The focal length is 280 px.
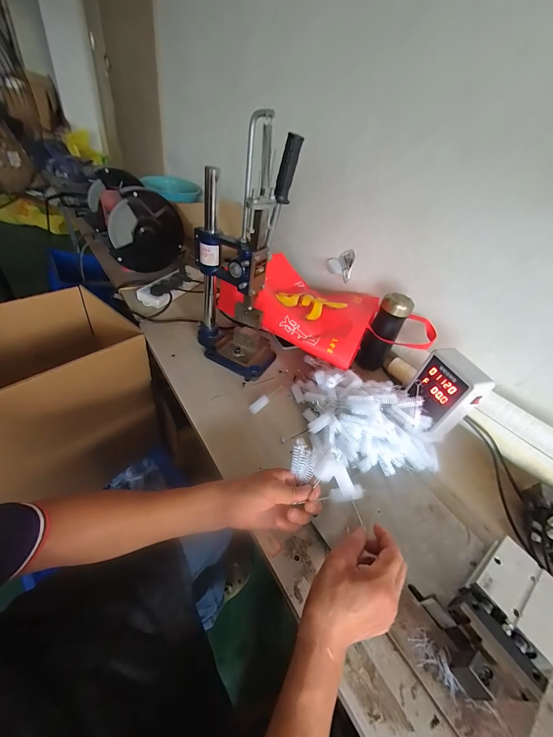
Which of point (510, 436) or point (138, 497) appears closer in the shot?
point (138, 497)

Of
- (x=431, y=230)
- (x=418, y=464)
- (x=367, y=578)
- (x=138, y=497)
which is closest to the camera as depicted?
(x=367, y=578)

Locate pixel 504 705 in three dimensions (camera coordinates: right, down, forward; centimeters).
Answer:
(26.6, 39.2, 32.9)

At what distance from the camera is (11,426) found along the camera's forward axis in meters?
0.52

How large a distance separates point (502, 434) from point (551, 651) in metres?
0.35

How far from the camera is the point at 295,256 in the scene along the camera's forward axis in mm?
979

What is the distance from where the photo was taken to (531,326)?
58.9 centimetres

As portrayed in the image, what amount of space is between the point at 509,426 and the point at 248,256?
0.63 m

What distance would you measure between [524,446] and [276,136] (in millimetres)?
730

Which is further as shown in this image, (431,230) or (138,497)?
(431,230)

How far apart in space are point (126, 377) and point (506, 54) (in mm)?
1002

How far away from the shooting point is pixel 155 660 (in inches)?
16.74

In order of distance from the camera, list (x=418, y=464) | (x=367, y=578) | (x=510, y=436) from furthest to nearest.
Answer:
(x=510, y=436) > (x=418, y=464) > (x=367, y=578)

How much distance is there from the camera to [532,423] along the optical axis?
562 mm

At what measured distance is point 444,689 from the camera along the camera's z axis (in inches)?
12.87

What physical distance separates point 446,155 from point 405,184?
10.4 centimetres

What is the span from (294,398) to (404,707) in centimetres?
46.5

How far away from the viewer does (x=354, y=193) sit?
2.614 feet

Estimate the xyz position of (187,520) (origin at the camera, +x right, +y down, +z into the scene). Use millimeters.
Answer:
(-125, 212, 395)

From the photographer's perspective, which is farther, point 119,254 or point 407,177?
point 119,254

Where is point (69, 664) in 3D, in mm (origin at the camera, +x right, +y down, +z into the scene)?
(-265, 378, 361)

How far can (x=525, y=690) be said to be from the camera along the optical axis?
12.30 inches

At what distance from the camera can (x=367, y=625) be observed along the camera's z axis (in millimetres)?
291
